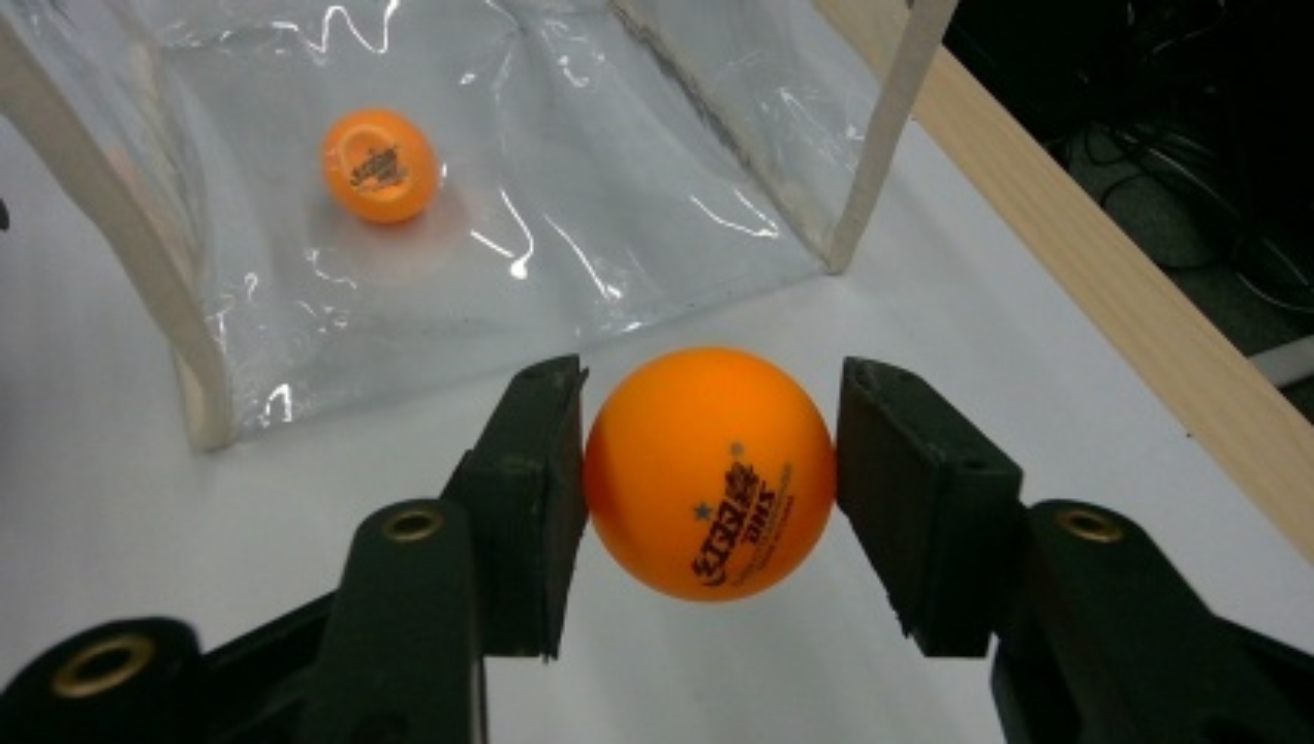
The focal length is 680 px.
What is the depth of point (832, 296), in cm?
28.2
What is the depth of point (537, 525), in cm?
7.0
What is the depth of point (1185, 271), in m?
1.315
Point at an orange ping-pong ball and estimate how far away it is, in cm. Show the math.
Location: (379, 162)
Edge pixels: (323, 165), (438, 165)
Size in pixels = 438 - 323 = 115 px
True size ≈ 3.9 cm
Depth = focal length × true size / size in pixels = 680 × 3.9 / 115 = 23.1 cm
